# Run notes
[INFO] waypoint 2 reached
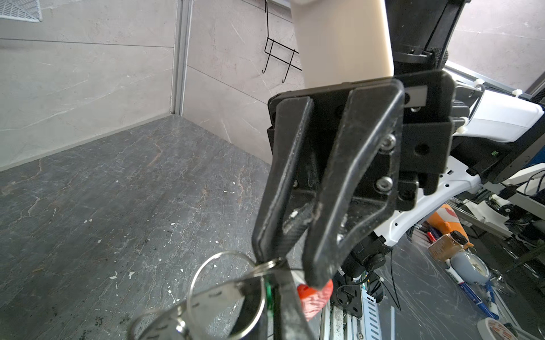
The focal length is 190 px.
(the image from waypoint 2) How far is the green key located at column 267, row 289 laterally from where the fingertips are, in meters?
0.001 metres to the left

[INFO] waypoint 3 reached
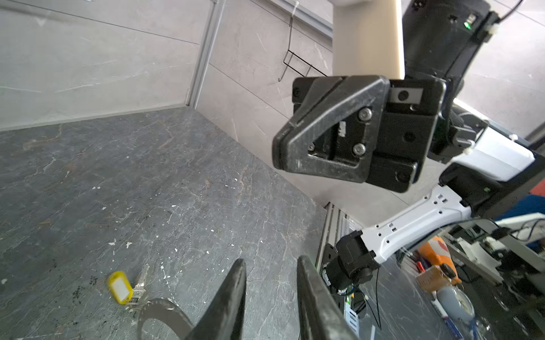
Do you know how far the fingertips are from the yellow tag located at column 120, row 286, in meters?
approximately 0.342 metres

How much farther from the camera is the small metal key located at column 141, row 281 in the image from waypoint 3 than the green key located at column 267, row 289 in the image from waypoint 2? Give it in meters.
0.245 metres

